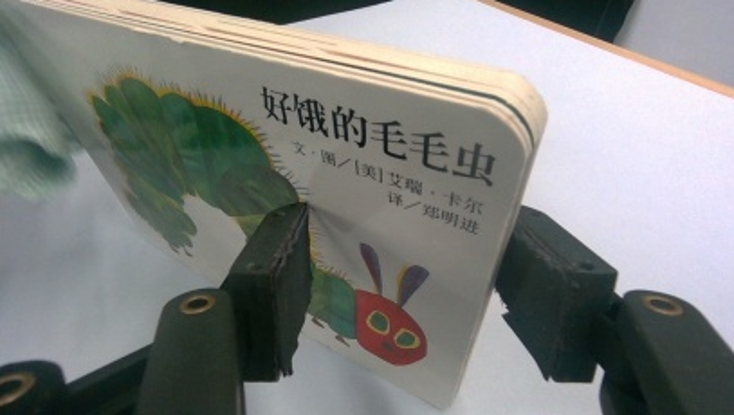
- How much distance separates the camera from the spot at (365, 322), in cm? Tell me briefly.
- Somewhere near 13 cm.
- What's the depth of the board book at (347, 174) in this frame, in cm? Tell me briefly.
- 8 cm or so.
- Not the pixel distance, the real one: how far is the board book at (347, 174) from the spot at (183, 13), in cm? Tell me briefly.
- It comes to 6 cm.
- please estimate depth for the spot at (51, 74)
Give it in cm. Tell me briefly.
- 15 cm.
- Is the spot at (439, 35) in excess of 87 cm from the lens? Reply YES or NO.
- NO.
- I want the one farther from the camera, the spot at (715, 159) or the spot at (183, 13). Tell me briefly.
- That's the spot at (715, 159).
- Any idea how far the spot at (421, 47) is from the spot at (365, 322), in cm? Tell me briefly.
- I get 33 cm.
